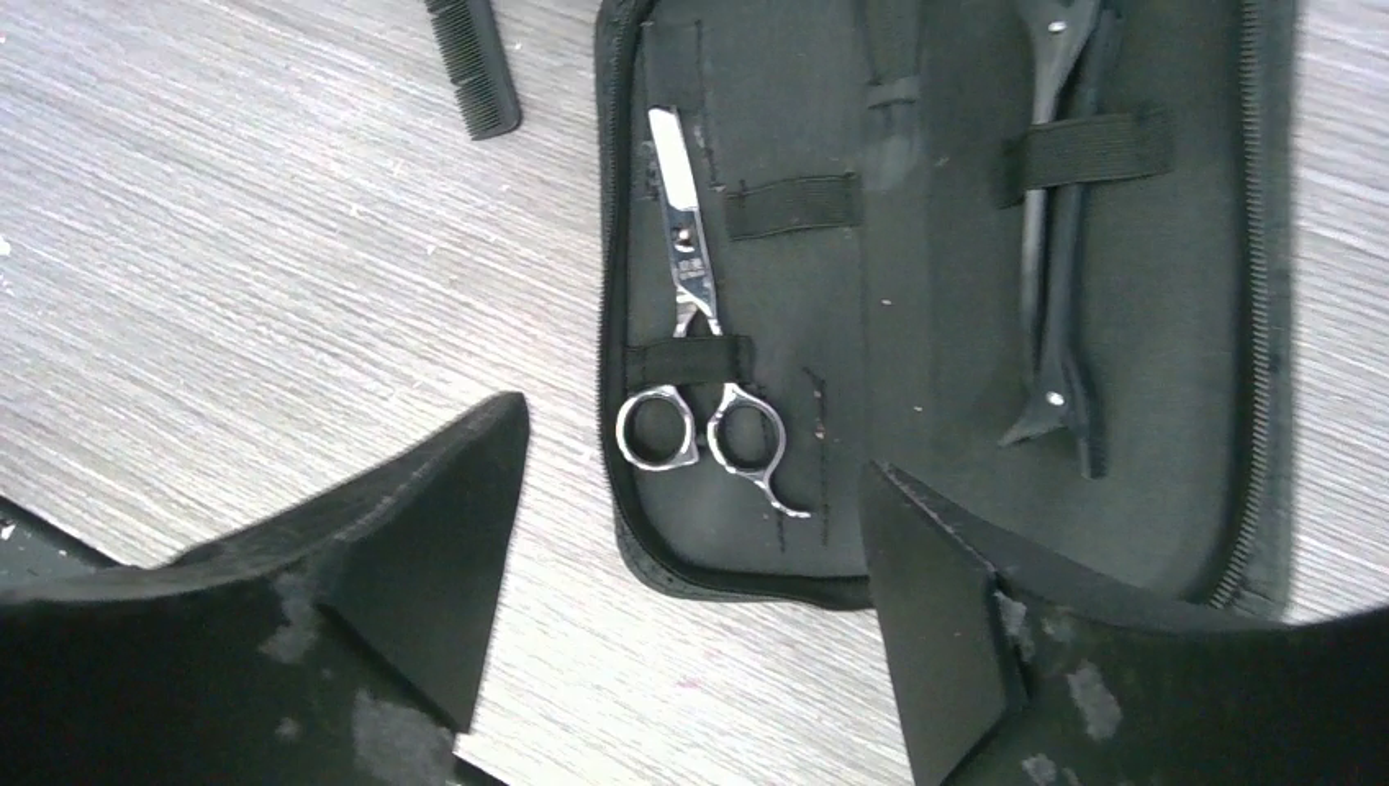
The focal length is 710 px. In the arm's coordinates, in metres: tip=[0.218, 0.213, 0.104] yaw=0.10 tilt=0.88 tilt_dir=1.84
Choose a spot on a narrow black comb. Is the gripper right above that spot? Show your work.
Narrow black comb: pixel (493, 121)
Going straight down, the gripper lands at: (741, 442)
Error right in the image ≈ -0.089 m
Error up in the image ≈ 0.110 m
Image right, in the arm's axes = (cos(yaw), sin(yaw)) = (cos(0.10), sin(0.10)) = (0.995, 0.100)
Image up, in the arm's axes = (-sin(yaw), cos(yaw)) = (-0.100, 0.995)
Move = error right × image right + error up × image up = -0.089 × (0.995, 0.100) + 0.110 × (-0.100, 0.995) = (-0.100, 0.101) m
Target = tip + move = (0.218, 0.213) + (-0.100, 0.101) = (0.118, 0.314) m
Length of the move = √((-0.100)² + 0.101²) = 0.142 m
Lined up (within 0.02 m)? 0.142 ≥ 0.02, so no
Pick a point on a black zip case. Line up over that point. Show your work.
Black zip case: pixel (875, 143)
Going straight down, the gripper lands at: (741, 442)
Error right in the image ≈ 0.042 m
Error up in the image ≈ 0.095 m
Image right, in the arm's axes = (cos(yaw), sin(yaw)) = (cos(0.10), sin(0.10)) = (0.995, 0.100)
Image up, in the arm's axes = (-sin(yaw), cos(yaw)) = (-0.100, 0.995)
Move = error right × image right + error up × image up = 0.042 × (0.995, 0.100) + 0.095 × (-0.100, 0.995) = (0.032, 0.099) m
Target = tip + move = (0.218, 0.213) + (0.032, 0.099) = (0.250, 0.312) m
Length of the move = √(0.032² + 0.099²) = 0.104 m
Lined up before the move (within 0.02 m)? 0.104 ≥ 0.02, so no
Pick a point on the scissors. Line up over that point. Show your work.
Scissors: pixel (692, 274)
Going straight down, the gripper lands at: (741, 442)
Error right in the image ≈ -0.016 m
Error up in the image ≈ 0.054 m
Image right, in the arm's axes = (cos(yaw), sin(yaw)) = (cos(0.10), sin(0.10)) = (0.995, 0.100)
Image up, in the arm's axes = (-sin(yaw), cos(yaw)) = (-0.100, 0.995)
Move = error right × image right + error up × image up = -0.016 × (0.995, 0.100) + 0.054 × (-0.100, 0.995) = (-0.021, 0.052) m
Target = tip + move = (0.218, 0.213) + (-0.021, 0.052) = (0.197, 0.265) m
Length of the move = √((-0.021)² + 0.052²) = 0.056 m
Lined up before the move (within 0.02 m)? 0.056 ≥ 0.02, so no
